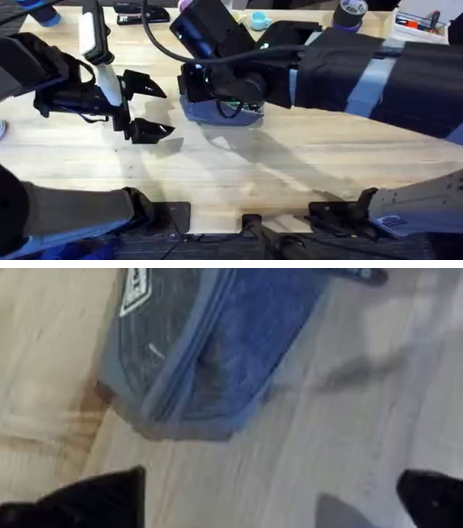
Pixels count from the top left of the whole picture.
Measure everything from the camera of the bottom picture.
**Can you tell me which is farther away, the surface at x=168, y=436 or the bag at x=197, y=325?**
the surface at x=168, y=436

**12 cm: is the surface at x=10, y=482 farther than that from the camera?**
yes

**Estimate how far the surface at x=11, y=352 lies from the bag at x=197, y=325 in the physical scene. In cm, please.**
about 12.2 cm

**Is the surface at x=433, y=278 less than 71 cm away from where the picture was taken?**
yes

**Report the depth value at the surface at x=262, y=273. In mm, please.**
about 205 mm

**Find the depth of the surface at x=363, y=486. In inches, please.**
about 11.7 in

